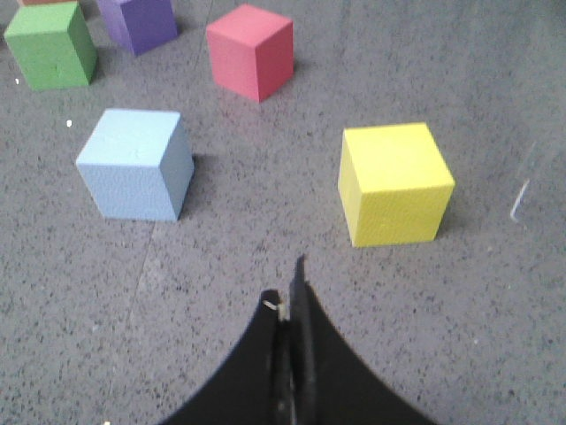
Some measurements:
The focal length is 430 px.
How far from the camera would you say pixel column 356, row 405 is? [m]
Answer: 0.065
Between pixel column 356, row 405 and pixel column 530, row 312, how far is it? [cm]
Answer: 26.3
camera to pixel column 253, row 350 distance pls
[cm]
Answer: 8.3
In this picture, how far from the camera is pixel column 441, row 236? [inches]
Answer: 12.6
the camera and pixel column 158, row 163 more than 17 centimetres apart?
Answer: Yep.
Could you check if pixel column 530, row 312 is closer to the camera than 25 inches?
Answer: Yep.
